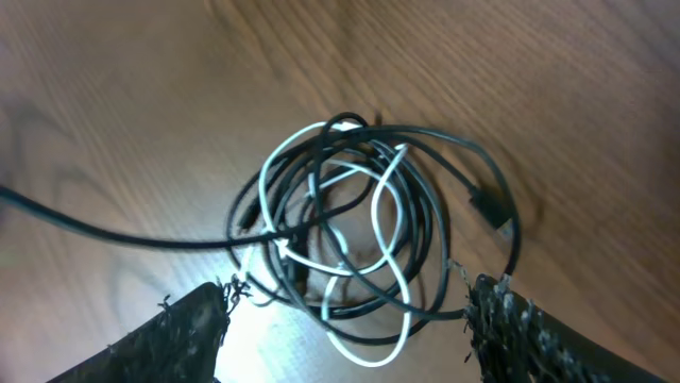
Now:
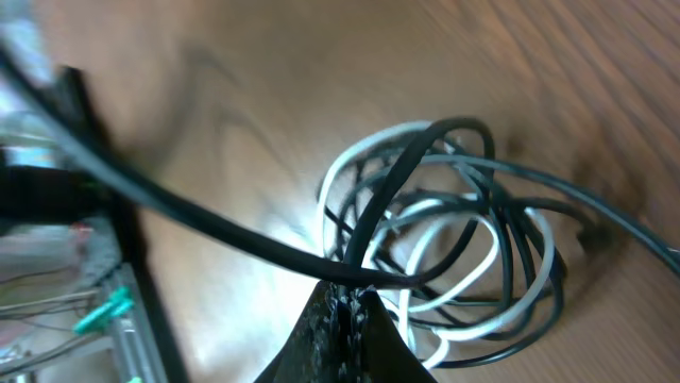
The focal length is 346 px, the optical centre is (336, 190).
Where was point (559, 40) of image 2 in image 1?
[345, 88]
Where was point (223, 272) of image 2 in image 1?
[76, 338]
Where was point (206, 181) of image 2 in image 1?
[47, 244]
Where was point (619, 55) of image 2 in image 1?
[387, 98]
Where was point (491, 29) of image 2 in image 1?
[295, 79]
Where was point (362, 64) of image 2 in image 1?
[193, 114]
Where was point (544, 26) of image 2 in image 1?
[333, 76]
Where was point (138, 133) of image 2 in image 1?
out of view
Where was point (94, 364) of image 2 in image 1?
out of view
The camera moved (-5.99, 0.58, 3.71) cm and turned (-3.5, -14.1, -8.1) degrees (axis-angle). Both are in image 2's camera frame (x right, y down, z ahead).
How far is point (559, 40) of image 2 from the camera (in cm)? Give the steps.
In image 1: (345, 88)
Lens distortion: small
Corrected for the turn = (345, 88) rotated by (3.5, 14.1, 8.1) degrees = (451, 68)
Parallax in x = 451 - 559 = -108 px
Pixels from centre = 451 - 336 = 115 px
Depth = (focal length * move right - pixels from centre * move ahead) / parallax = (346 * (-5.99) - 115 * 3.71) / (-108) = (-2072.54 - 426.65) / (-108) = -2499.19 / (-108) = 23.1 cm
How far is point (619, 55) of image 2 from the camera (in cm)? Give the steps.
In image 1: (387, 98)
Lens distortion: small
Corrected for the turn = (387, 98) rotated by (3.5, 14.1, 8.1) degrees = (497, 82)
Parallax in x = 497 - 619 = -122 px
Pixels from centre = 497 - 336 = 161 px
Depth = (focal length * move right - pixels from centre * move ahead) / parallax = (346 * (-5.99) - 161 * 3.71) / (-122) = (-2072.54 - 597.31) / (-122) = -2669.85 / (-122) = 21.9 cm
